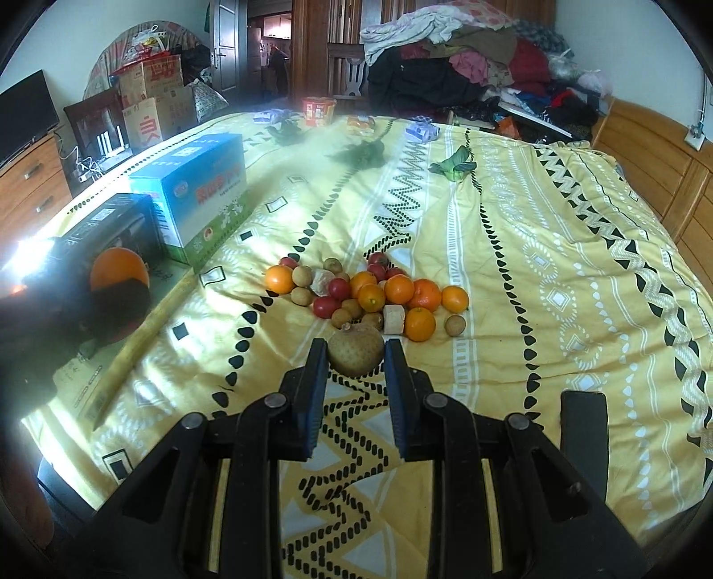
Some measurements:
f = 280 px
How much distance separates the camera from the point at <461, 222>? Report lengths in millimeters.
Close to 460mm.
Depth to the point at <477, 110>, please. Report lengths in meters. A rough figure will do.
1.10m from the camera.
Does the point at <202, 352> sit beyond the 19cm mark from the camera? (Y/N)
Y.
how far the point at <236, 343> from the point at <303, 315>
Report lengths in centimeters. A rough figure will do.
It's about 8cm.
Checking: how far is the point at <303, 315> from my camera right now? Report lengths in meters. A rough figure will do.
Roughly 0.31m.
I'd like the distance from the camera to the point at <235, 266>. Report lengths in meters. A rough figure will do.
Roughly 0.34m from the viewpoint.
